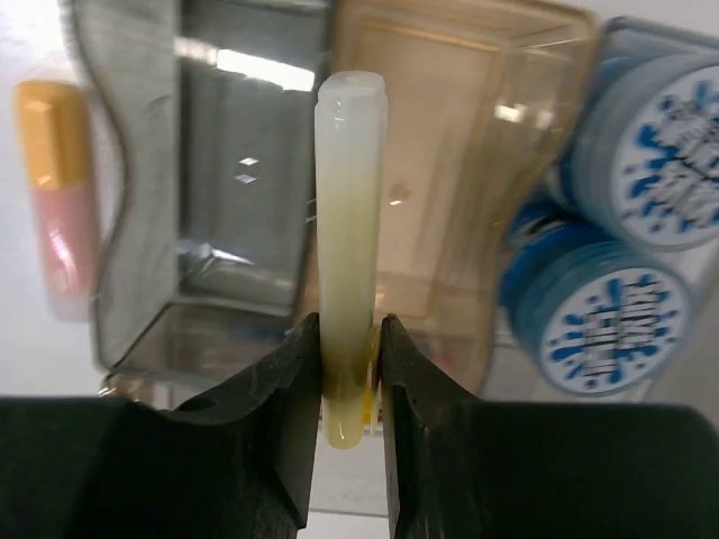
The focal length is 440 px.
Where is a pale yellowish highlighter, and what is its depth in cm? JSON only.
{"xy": [352, 202], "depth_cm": 9.9}
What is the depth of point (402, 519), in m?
0.074
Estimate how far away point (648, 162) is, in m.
0.139
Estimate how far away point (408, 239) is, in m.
0.228
